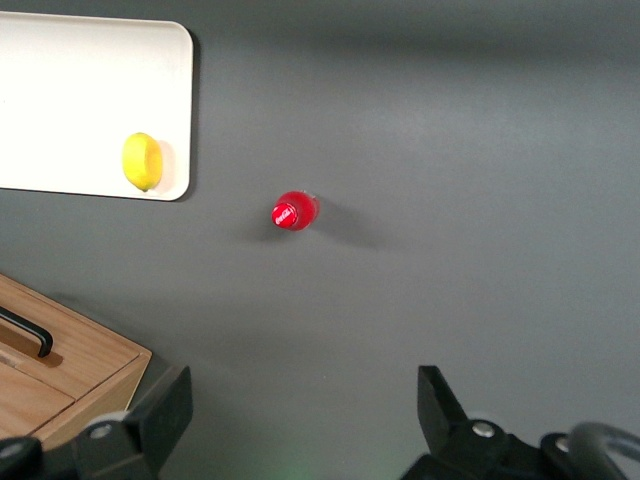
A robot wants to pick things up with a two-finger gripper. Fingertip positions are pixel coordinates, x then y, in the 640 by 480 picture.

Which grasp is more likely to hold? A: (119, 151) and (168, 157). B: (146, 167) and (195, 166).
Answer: A

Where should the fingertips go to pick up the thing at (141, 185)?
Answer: [[119, 172], [169, 147]]

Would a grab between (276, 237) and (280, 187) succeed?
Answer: Yes

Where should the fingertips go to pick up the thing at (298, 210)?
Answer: [[293, 244], [295, 184]]

